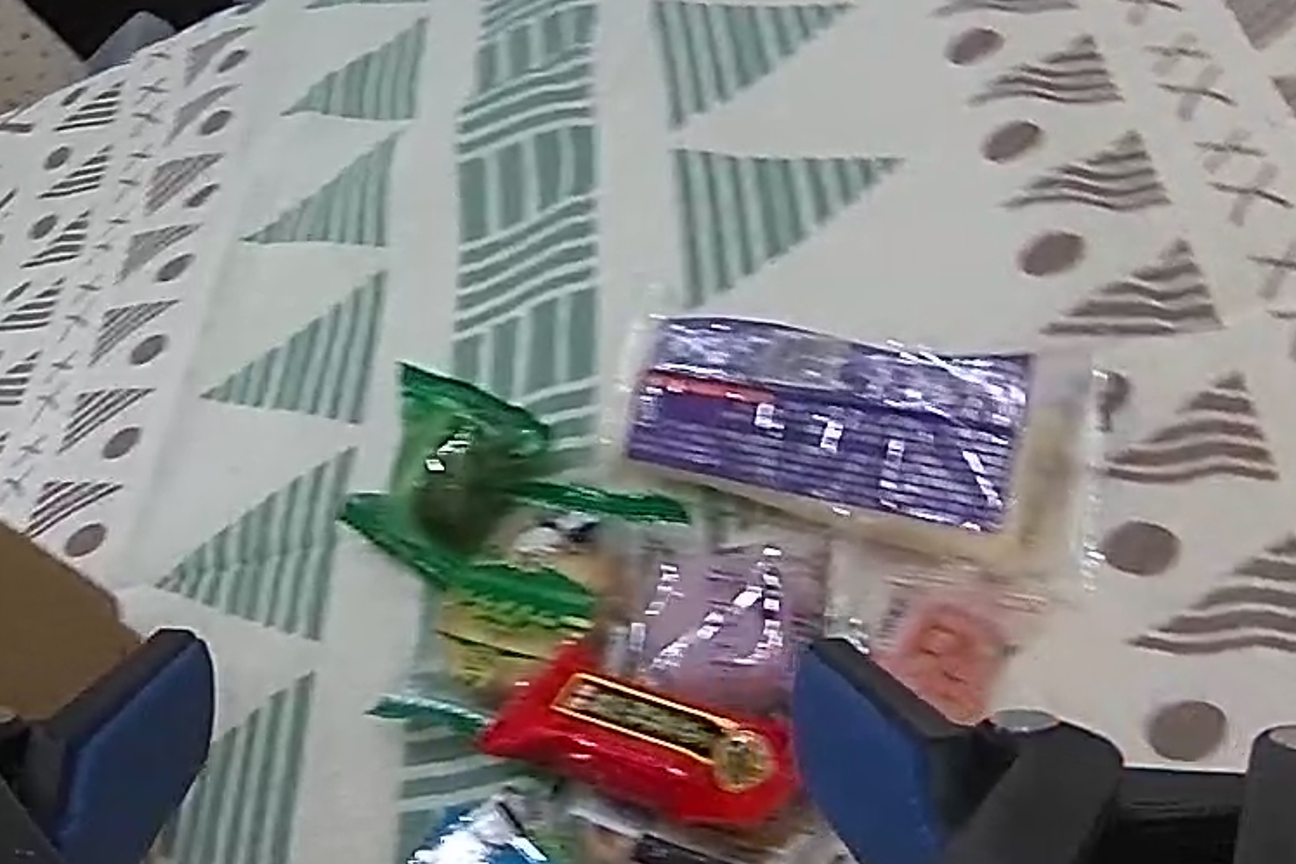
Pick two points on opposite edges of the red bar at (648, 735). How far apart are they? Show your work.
Physical size ≈ 2.5 cm
Edges: (623, 805), (664, 694)
Apparent size = √((664 − 623)² + (805 − 694)²) = 118 px
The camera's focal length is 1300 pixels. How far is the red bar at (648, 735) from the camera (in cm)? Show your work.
Depth = focal length × physical size ÷ apparent size = 1300 × 2.5 ÷ 118 = 27.5 cm
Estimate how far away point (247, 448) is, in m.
0.431
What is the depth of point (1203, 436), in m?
0.273
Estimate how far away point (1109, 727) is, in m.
0.241
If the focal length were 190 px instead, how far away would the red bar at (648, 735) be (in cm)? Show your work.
Depth = focal length × physical size ÷ apparent size = 190 × 2.5 ÷ 118 = 4.0 cm
